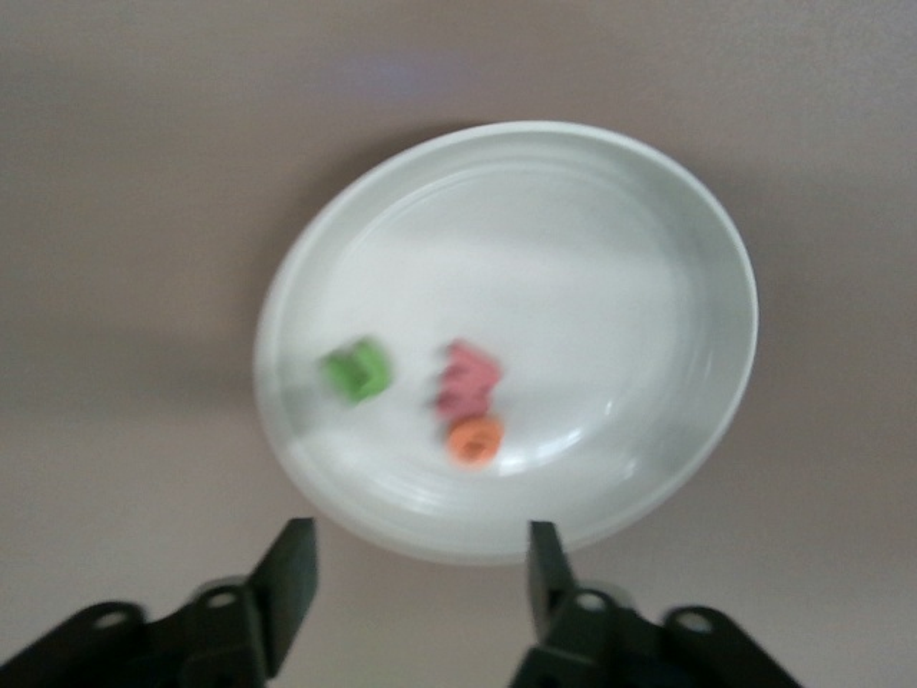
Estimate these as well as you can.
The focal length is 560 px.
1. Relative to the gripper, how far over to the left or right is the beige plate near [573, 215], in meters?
Looks like 0.055 meters to the right.
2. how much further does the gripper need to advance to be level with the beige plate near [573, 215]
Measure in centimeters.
Approximately 6.5 centimeters.
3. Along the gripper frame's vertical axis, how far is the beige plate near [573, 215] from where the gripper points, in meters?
Move the gripper 0.104 meters up.
